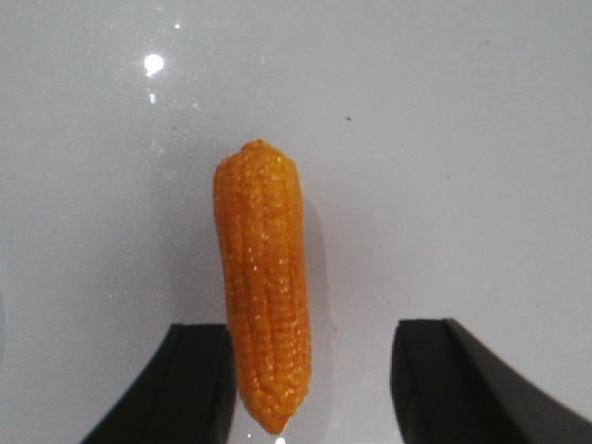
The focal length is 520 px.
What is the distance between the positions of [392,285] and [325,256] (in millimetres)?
39

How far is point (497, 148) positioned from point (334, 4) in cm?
12.8

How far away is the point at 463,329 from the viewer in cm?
10.6

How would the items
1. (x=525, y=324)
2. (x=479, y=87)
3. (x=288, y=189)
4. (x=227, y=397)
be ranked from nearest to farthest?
(x=227, y=397), (x=288, y=189), (x=525, y=324), (x=479, y=87)

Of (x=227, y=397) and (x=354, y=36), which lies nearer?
(x=227, y=397)

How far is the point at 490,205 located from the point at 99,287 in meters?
0.22

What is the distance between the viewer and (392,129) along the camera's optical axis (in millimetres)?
297

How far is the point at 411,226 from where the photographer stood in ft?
0.94

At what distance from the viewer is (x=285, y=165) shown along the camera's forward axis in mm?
254

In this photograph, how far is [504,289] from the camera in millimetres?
279

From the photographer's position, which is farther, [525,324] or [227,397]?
[525,324]

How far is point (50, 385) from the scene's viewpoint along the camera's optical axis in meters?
0.27

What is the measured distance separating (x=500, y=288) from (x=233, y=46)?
20.3 cm

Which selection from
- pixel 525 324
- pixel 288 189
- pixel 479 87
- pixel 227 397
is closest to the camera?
pixel 227 397

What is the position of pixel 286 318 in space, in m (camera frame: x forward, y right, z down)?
(0.237, -0.004, 0.043)

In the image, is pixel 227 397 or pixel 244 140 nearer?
pixel 227 397

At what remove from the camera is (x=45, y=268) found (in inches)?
11.12

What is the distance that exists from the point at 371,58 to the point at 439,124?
55mm

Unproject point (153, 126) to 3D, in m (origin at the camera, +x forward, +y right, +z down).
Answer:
(0.298, -0.080, -0.054)

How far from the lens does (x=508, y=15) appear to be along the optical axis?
310mm

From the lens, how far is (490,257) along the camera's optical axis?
0.28 meters

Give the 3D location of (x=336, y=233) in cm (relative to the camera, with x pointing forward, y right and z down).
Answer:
(28.5, 2.2, 0.6)

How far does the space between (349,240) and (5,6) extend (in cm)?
24.5
